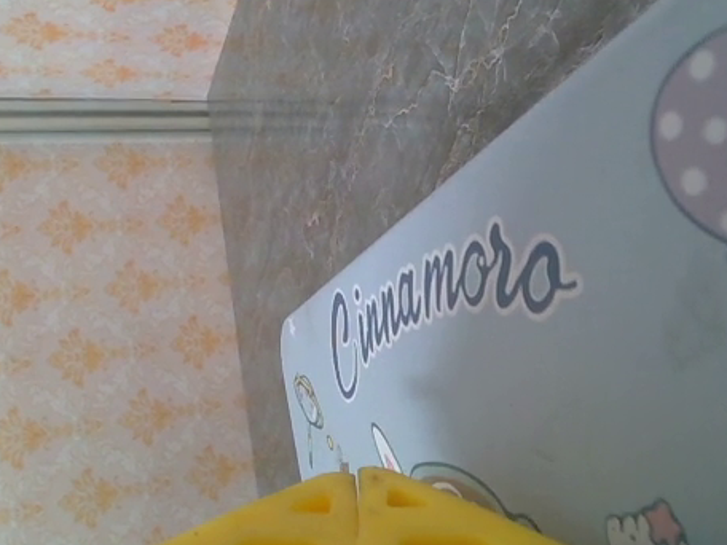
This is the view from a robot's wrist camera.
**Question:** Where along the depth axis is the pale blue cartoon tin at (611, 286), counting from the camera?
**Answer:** 7.4 cm

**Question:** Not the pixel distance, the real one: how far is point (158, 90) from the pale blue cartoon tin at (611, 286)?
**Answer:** 68.6 cm

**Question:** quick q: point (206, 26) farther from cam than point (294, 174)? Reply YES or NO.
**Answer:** YES

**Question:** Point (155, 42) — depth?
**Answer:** 58.5 cm

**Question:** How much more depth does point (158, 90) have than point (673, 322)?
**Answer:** 61.1 cm

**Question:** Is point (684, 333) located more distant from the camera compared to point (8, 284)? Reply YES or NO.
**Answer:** NO

